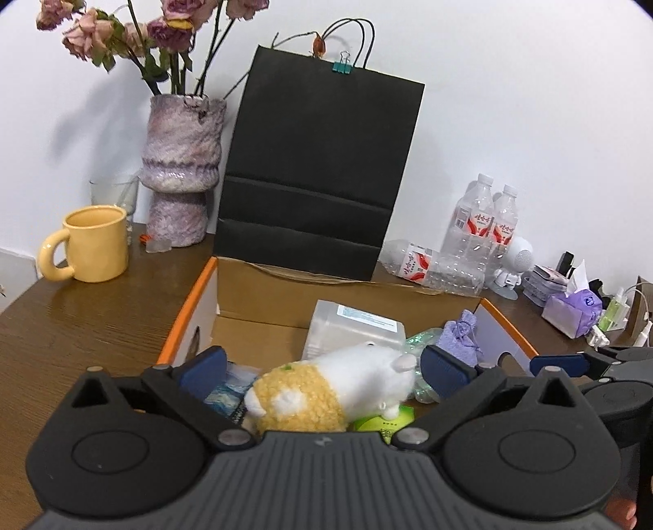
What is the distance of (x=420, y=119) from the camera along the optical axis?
491 mm

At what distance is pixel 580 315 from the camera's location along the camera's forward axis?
16.90 inches

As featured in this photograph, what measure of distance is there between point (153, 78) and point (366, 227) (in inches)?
15.63

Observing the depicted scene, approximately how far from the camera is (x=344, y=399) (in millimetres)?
185

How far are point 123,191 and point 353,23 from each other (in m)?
0.48

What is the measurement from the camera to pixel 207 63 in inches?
12.47

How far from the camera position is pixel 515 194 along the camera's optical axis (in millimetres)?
521

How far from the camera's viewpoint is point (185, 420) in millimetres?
64

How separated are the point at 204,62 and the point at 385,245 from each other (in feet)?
1.56

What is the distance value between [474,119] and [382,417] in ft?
1.83

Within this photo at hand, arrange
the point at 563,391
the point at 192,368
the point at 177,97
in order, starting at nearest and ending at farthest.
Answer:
the point at 563,391, the point at 192,368, the point at 177,97

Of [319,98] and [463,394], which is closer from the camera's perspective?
[463,394]

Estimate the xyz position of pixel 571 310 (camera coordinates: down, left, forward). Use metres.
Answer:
(0.072, -0.484, 0.448)

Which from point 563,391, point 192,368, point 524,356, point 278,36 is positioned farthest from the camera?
point 278,36

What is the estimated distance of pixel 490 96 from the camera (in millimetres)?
467

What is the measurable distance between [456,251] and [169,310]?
20.25 inches

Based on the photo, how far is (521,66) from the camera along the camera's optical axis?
1.414 ft

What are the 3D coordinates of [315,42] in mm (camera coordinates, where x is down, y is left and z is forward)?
(-354, 15, 369)

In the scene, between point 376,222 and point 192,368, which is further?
point 376,222

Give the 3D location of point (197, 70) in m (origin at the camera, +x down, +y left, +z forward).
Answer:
(-0.363, 0.226, 0.420)

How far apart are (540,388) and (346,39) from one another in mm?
567

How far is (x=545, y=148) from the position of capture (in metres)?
0.52

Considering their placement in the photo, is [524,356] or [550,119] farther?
[550,119]
